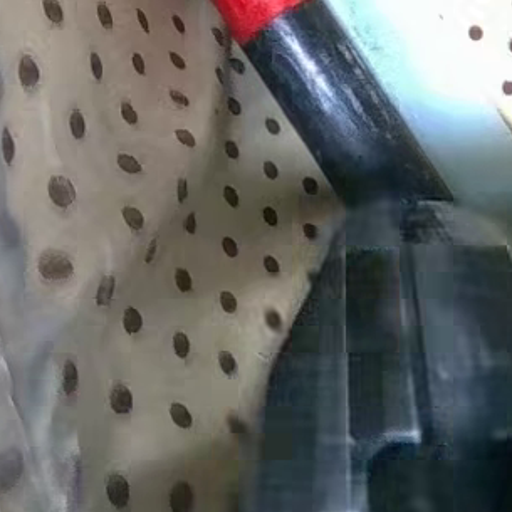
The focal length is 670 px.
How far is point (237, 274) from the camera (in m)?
0.111
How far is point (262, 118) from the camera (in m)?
0.131
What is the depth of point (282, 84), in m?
0.115
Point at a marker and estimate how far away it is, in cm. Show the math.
Position in the image: (287, 31)
Opposite edges: (260, 72), (336, 22)
Apparent size = √((336 − 260)² + (72 − 22)²) = 91 px
Physical size ≈ 1.6 cm
Distance from the camera = focal length × physical size / apparent size = 670 × 1.6 / 91 = 11.8 cm
